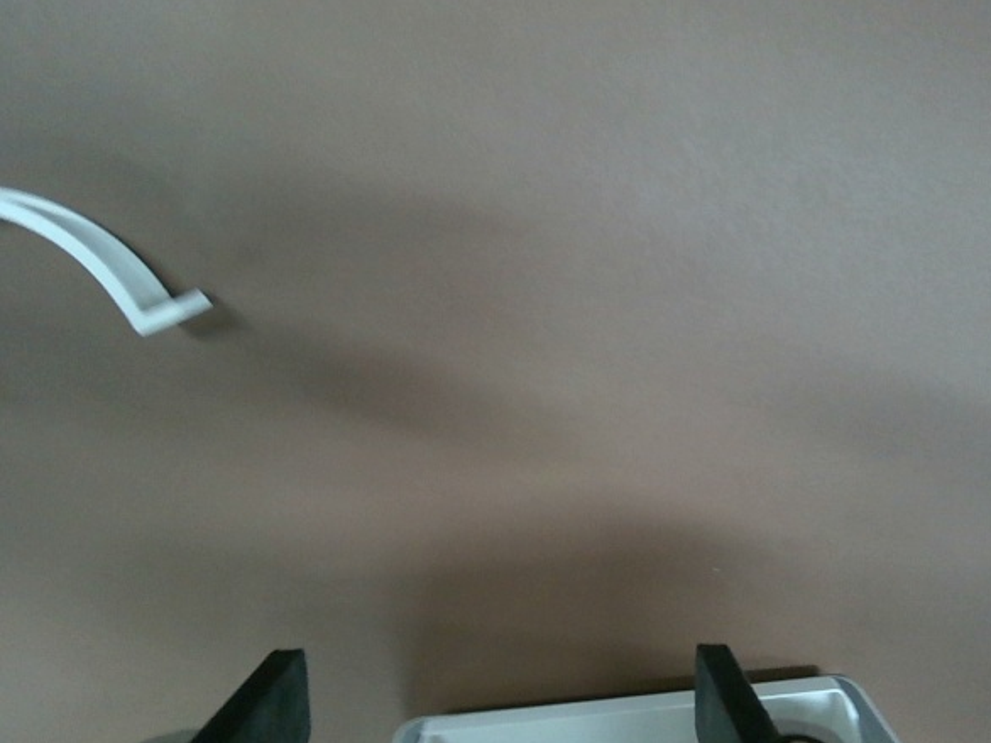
Input: Which way, and how far, should the hand shift sideways to be centered on the white curved strip at [153, 310] in inches?
Output: 6.6 left
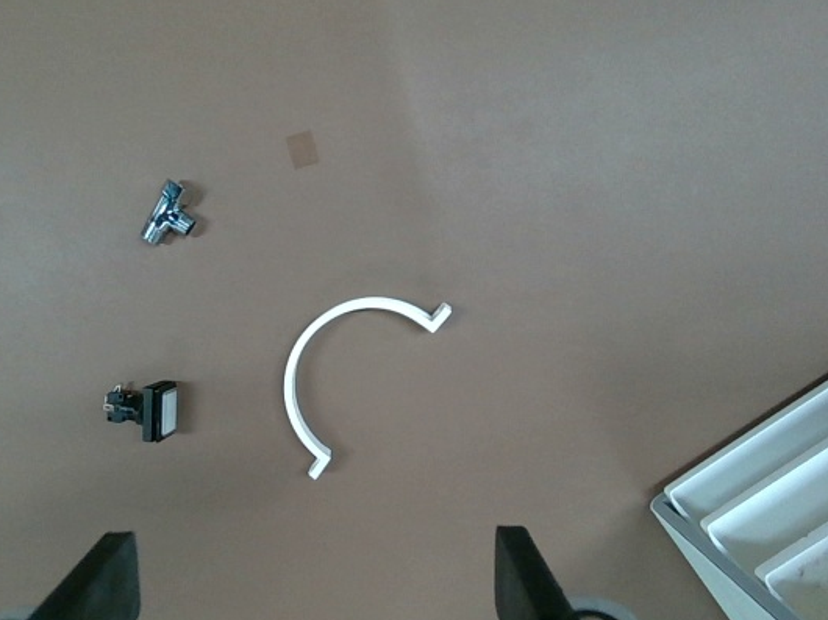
Input: Which way, and how far, should the hand shift sideways to be centered on the white curved strip at [431, 322] in inches?
Output: 2.9 right
